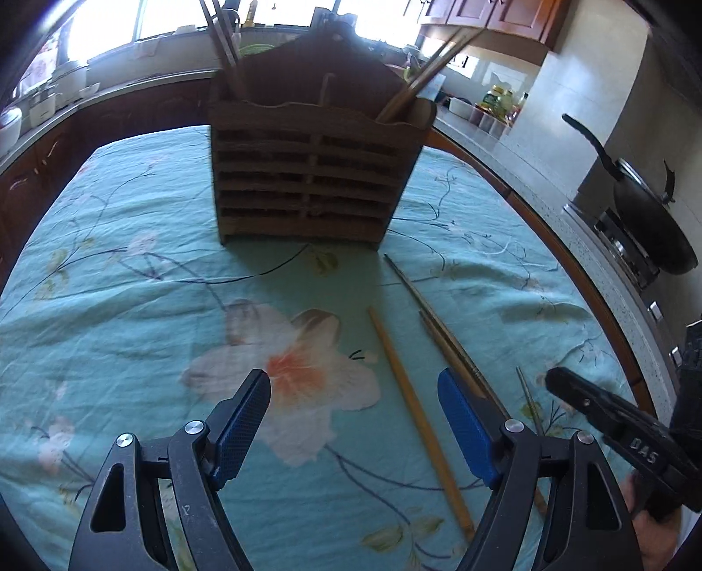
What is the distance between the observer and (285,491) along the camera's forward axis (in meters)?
0.11

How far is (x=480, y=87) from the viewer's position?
95.8 centimetres

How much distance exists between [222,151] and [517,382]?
0.920 feet

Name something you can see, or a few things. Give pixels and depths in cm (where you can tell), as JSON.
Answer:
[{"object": "black wok", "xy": [650, 220]}, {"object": "teal floral tablecloth", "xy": [132, 308], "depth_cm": 14.1}, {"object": "wooden slatted utensil holder", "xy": [307, 176], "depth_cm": 17.2}]

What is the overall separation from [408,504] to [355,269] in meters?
0.17

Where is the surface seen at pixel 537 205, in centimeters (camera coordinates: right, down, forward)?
(34.5, -18.1, 40.4)

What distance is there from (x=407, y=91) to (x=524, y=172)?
55.1cm

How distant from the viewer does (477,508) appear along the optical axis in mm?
119

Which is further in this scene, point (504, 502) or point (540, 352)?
point (540, 352)

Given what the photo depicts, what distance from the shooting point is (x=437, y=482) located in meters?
0.13

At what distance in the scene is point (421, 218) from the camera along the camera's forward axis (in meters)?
0.30

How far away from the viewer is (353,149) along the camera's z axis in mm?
161

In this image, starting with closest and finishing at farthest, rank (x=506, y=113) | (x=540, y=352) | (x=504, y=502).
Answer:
(x=504, y=502) → (x=540, y=352) → (x=506, y=113)

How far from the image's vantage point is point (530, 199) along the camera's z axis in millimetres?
417

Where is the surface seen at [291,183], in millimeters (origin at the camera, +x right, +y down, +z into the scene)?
(-45, -82, 173)

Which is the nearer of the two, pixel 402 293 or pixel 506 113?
pixel 402 293

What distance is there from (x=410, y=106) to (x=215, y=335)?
0.21 metres

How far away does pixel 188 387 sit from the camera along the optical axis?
0.416 feet
